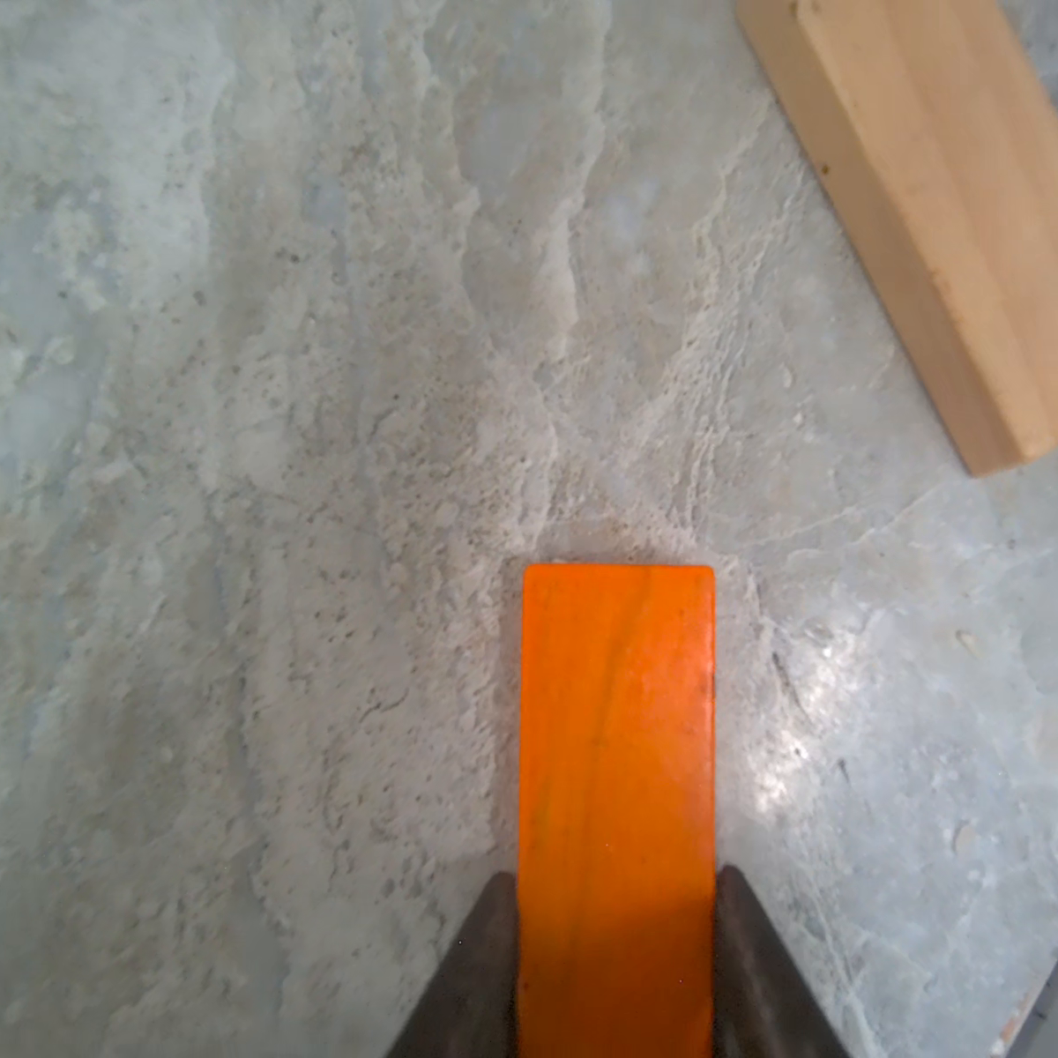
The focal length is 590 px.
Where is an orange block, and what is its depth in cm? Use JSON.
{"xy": [614, 769], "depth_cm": 8.5}
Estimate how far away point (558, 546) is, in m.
0.10
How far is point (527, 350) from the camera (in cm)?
10.3
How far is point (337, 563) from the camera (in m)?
0.10
